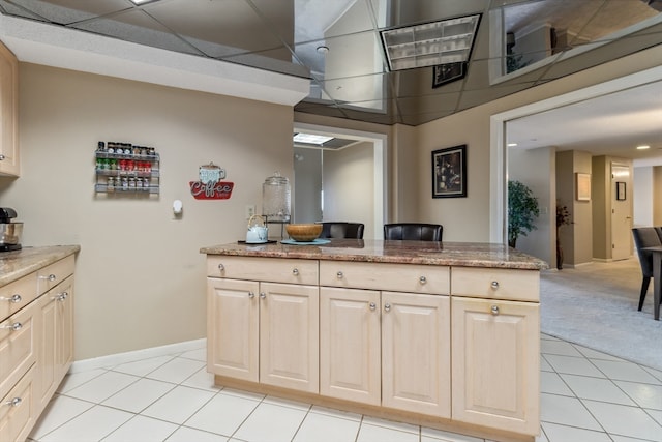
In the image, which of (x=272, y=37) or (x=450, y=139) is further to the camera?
(x=450, y=139)

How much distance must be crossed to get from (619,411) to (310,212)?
4371mm

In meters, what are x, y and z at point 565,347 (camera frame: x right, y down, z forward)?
(1.96, 1.05, 2.71)

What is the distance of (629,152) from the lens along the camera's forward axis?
6684 millimetres

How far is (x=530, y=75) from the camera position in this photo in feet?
9.68

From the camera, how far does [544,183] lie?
624 centimetres

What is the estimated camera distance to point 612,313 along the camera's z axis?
3557 millimetres

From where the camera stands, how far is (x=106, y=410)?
1.89 meters

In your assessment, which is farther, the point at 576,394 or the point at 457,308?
the point at 576,394

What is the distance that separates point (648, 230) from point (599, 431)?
10.9 feet

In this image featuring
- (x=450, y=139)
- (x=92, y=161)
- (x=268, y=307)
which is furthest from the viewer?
(x=450, y=139)

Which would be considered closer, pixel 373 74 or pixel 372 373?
pixel 372 373

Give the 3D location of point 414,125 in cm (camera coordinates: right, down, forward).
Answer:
(110, -125, 428)

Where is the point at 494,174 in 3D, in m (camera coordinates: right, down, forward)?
(1.71, -0.48, 3.39)

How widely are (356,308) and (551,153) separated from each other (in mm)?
6289

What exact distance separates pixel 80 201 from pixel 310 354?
199cm

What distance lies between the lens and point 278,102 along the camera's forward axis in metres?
3.01

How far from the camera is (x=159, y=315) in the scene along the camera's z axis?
8.57 ft

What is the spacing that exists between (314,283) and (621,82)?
2.79 metres

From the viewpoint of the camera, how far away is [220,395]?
6.66 feet

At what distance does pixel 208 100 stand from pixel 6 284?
195 cm

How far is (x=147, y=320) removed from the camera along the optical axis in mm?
2568

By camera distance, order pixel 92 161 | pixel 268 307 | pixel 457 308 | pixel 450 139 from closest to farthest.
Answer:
pixel 457 308, pixel 268 307, pixel 92 161, pixel 450 139
